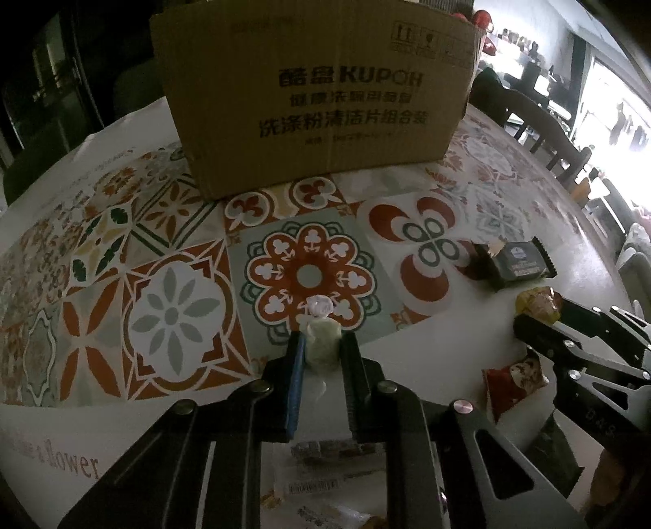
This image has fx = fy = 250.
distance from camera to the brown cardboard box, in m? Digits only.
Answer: 0.12
